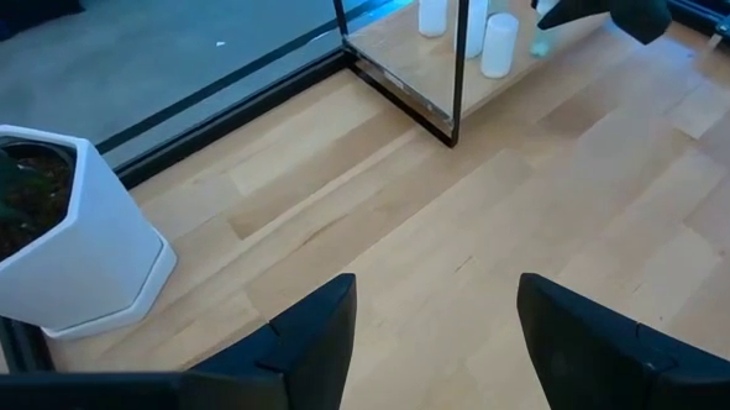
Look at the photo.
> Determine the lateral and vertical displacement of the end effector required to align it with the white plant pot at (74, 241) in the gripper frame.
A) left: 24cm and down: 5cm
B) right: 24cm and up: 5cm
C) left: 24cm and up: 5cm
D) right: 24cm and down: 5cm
A) left: 24cm and down: 5cm
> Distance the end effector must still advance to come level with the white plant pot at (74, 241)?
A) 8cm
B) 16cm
B) 16cm
